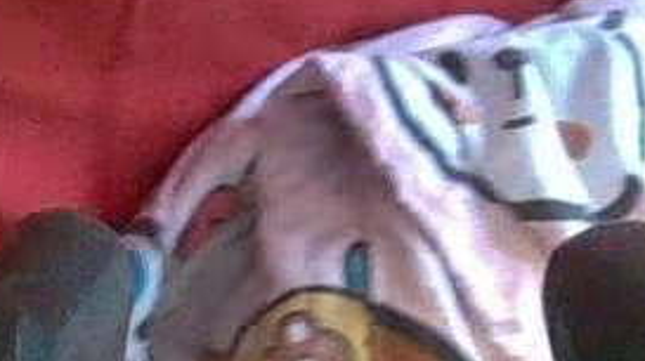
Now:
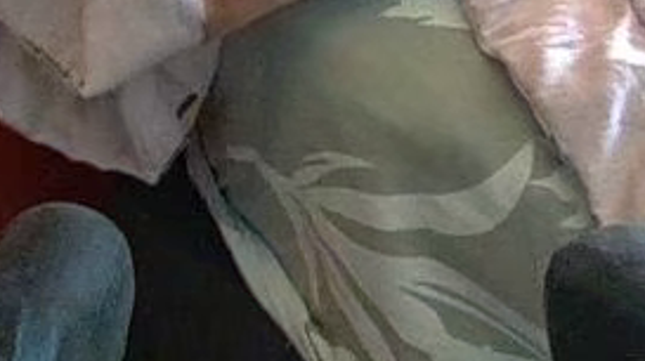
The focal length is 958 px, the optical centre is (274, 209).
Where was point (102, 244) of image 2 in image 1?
on the gripper
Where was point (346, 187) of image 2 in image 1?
out of view
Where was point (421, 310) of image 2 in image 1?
out of view
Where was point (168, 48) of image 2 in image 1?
out of view
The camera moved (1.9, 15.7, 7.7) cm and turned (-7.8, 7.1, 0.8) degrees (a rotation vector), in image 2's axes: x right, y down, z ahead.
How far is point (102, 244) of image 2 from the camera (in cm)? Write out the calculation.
In image 1: it moves with the camera, so can't triangulate
Estimated depth ≈ 9.5 cm
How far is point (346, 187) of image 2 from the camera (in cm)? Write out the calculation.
In image 1: out of view, so can't triangulate
Estimated depth ≈ 39.7 cm
